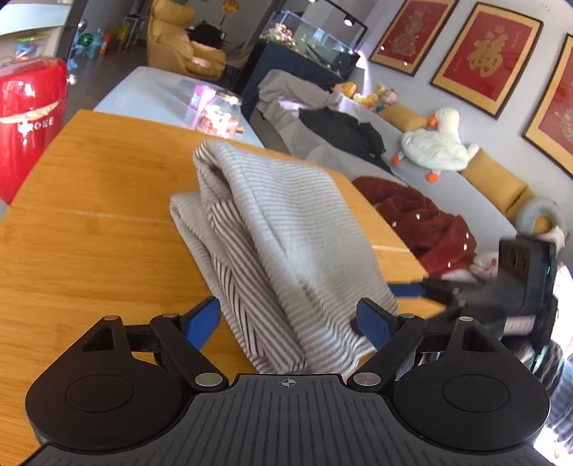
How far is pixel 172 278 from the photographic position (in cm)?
19.0

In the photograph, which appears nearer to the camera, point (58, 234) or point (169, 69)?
point (58, 234)

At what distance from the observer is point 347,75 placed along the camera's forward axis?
2438 mm

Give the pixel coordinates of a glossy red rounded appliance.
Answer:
(29, 118)

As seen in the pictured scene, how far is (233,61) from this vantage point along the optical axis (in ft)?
11.36

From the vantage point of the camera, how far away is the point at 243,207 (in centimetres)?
16.7

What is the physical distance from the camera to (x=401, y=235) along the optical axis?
2.696ft

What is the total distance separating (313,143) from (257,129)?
36.36 inches

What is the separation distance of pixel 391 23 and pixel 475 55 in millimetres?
1151

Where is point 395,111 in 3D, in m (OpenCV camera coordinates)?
(0.841, -0.987, 1.810)

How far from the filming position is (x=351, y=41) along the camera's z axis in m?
2.46

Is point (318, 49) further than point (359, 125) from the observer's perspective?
Yes

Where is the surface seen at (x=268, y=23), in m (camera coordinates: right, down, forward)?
(-0.189, -2.144, 2.052)

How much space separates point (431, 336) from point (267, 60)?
2.55m

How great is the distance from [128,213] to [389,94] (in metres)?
2.33

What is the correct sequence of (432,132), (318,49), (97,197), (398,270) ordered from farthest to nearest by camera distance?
(318,49)
(432,132)
(398,270)
(97,197)

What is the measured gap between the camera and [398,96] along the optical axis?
6.404 feet

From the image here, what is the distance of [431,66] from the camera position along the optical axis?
1641mm
